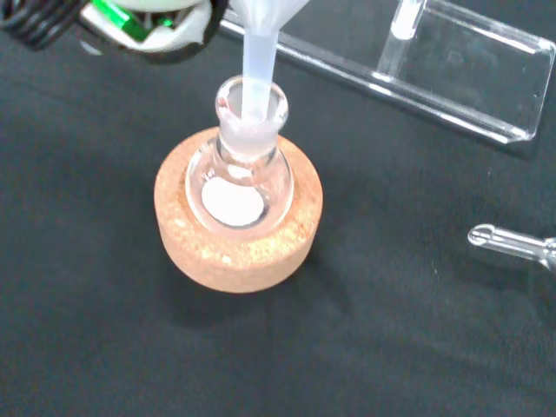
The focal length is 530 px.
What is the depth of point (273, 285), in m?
0.259
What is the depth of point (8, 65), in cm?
30.9
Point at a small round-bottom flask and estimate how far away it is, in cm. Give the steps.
Pixel: (238, 175)
Endpoints: (199, 149), (289, 169)
Apparent size = sqrt((289 - 199)^2 + (169 - 149)^2) = 92 px
Physical size: about 4.2 cm
Distance from the camera = focal length * physical size / apparent size = 530 * 4.2 / 92 = 24.2 cm
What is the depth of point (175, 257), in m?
0.251
